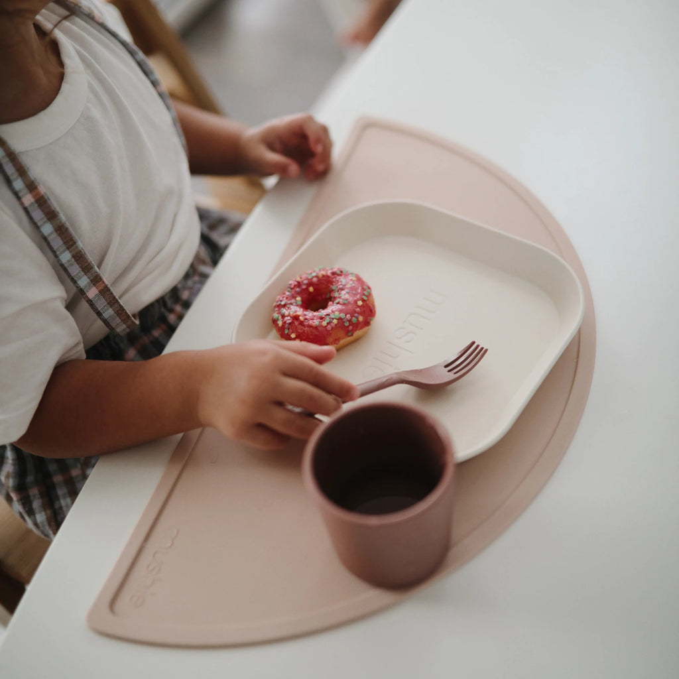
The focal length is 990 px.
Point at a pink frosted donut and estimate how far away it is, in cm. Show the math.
Pixel: (325, 308)
Edges: (271, 316), (374, 302)
Apparent size = sqrt((374 - 271)**2 + (316 - 302)**2) = 104 px
True size ~ 6.9 cm
Distance from the camera = focal length * true size / apparent size = 990 * 6.9 / 104 = 65.7 cm
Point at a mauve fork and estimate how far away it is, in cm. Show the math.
Pixel: (431, 372)
Edges: (361, 392), (485, 354)
Apparent size = sqrt((485 - 361)**2 + (392 - 354)**2) = 130 px
True size ~ 8.1 cm
Distance from the camera = focal length * true size / apparent size = 990 * 8.1 / 130 = 61.7 cm
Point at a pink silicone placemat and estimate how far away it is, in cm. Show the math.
Pixel: (258, 501)
Edges: (177, 644), (532, 195)
Apparent size = sqrt((532 - 177)**2 + (644 - 195)**2) = 572 px
True size ~ 33.7 cm
Distance from the camera = focal length * true size / apparent size = 990 * 33.7 / 572 = 58.3 cm
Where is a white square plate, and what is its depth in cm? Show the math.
Pixel: (442, 309)
Edges: (295, 255), (559, 356)
Apparent size = sqrt((559 - 295)**2 + (356 - 255)**2) = 283 px
True size ~ 19.1 cm
Distance from the camera = focal length * true size / apparent size = 990 * 19.1 / 283 = 66.8 cm
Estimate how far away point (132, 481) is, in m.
0.618
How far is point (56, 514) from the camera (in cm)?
72.4
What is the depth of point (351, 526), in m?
0.499
